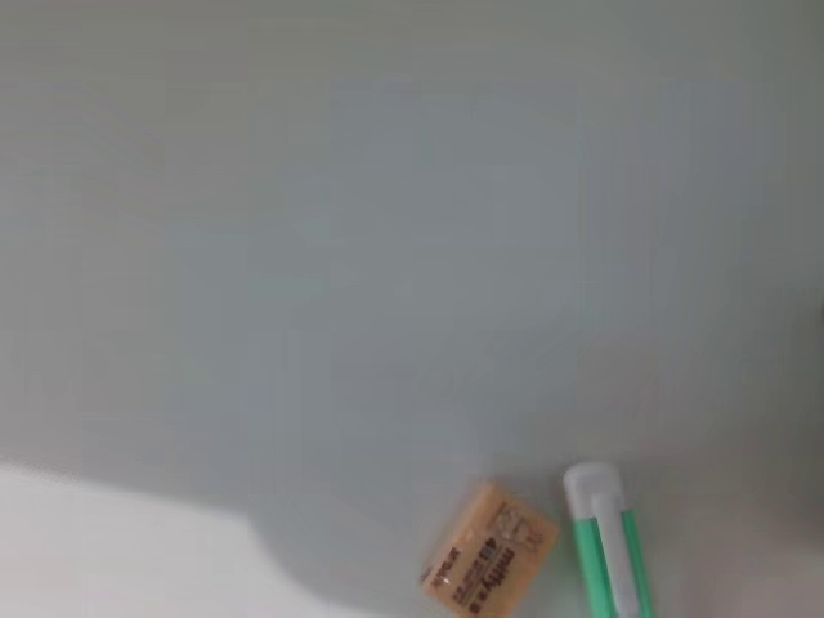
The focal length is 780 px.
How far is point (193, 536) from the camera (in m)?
0.20
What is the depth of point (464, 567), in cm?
20.0
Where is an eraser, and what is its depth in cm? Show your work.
Location: (479, 573)
Edge pixels: (452, 532), (528, 585)
Size in the image = sqrt((528 - 452)**2 + (585 - 532)**2) = 93 px
Physical size ~ 2.3 cm
Distance = focal length * physical size / size in the image = 780 * 2.3 / 93 = 19.3 cm
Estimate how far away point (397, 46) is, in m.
0.22
